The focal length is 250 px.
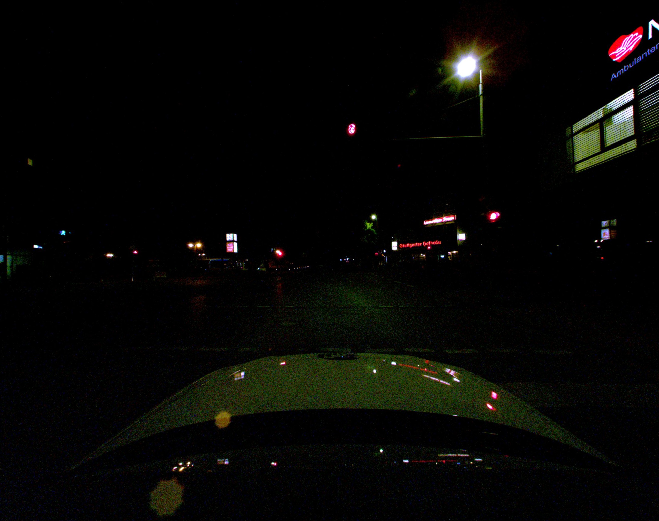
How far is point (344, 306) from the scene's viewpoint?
322 inches

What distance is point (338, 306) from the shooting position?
8199 mm

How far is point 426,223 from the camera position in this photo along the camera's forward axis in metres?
36.4

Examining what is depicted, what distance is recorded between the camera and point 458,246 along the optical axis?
113ft

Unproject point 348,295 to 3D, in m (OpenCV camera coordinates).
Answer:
(0.64, 1.58, 10.90)

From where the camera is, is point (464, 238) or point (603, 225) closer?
point (603, 225)

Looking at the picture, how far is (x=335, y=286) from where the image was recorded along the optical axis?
48.7 feet

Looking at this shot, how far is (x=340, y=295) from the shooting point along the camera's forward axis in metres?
10.7

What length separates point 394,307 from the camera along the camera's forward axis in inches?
318

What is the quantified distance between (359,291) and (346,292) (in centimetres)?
103

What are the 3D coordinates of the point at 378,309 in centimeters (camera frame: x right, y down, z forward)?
(140, 156, 771)

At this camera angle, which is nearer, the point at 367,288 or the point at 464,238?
the point at 367,288

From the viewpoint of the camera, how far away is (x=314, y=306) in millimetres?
8284

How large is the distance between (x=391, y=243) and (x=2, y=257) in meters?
45.3

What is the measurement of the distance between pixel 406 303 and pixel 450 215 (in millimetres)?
29343

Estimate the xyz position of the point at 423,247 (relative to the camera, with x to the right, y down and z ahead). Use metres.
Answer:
(13.29, -1.71, 36.73)

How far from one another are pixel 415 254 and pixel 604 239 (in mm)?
29817

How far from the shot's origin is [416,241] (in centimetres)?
3798

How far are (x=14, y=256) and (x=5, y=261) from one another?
1.28 ft

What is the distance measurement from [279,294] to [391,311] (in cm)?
591
